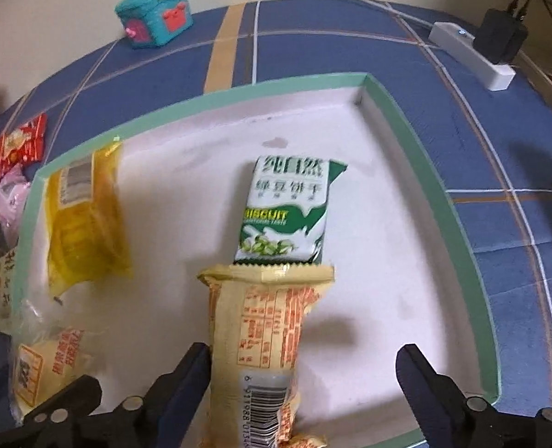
depth of the tan packet at pixel (x=260, y=345)
Round it. 4 inches.
Between the spot at pixel (x=252, y=288) and the spot at pixel (x=501, y=142), which is further from where the shot was taken? The spot at pixel (x=501, y=142).
Which is the closer of the two, the spot at pixel (x=255, y=367) or the green biscuit packet at pixel (x=285, y=212)? The spot at pixel (x=255, y=367).
Say the depth of the yellow packet at pixel (x=81, y=221). Round it. 5 inches.
farther from camera: the power strip at pixel (x=472, y=53) than the spot at pixel (x=256, y=234)? Reply YES or NO. YES.
How much distance separates the camera from the spot at pixel (x=404, y=422)? Round it. 4 inches.
From the viewpoint of this shot, is the spot at pixel (x=143, y=60) under 6.4 inches away? Reply YES or NO. NO.
